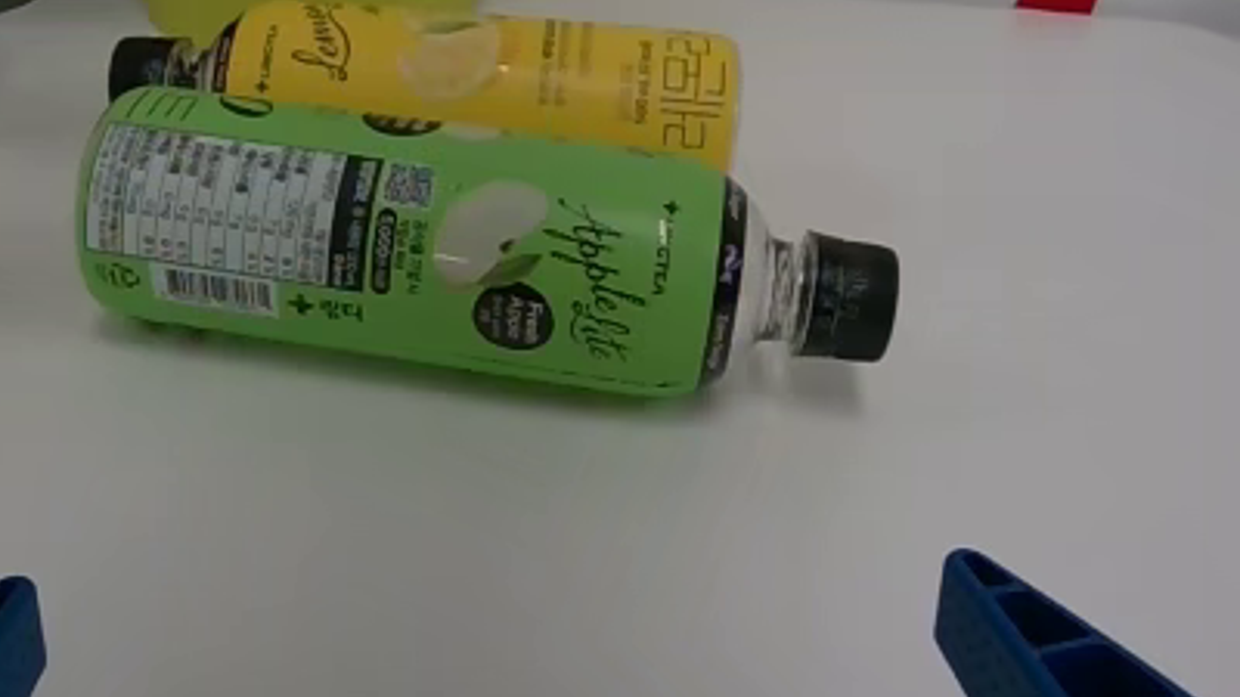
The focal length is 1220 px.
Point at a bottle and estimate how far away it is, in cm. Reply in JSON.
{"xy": [317, 227], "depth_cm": 29.5}
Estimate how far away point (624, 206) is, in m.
0.290
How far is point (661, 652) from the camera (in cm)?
24.3
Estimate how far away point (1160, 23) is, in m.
0.683
